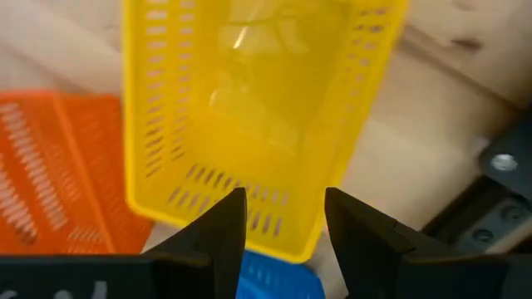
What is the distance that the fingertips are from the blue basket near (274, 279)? 11.5 centimeters
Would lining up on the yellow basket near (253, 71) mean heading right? No
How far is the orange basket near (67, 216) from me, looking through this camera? 26.2 centimeters
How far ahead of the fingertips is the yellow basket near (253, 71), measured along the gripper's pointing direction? 8.5 centimeters
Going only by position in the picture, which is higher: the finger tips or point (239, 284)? The finger tips
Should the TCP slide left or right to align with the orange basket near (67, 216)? Left
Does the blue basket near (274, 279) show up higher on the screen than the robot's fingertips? No
